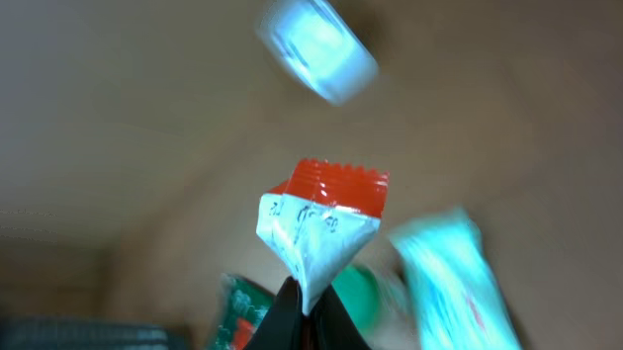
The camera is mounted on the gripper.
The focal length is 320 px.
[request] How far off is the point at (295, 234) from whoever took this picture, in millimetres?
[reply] 87 millimetres
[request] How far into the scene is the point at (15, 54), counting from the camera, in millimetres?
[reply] 451 millimetres
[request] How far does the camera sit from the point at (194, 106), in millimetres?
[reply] 610 millimetres
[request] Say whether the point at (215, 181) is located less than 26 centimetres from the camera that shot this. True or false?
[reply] False
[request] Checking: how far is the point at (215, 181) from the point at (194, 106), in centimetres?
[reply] 15.0 centimetres
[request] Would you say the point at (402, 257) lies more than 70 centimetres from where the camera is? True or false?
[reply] False
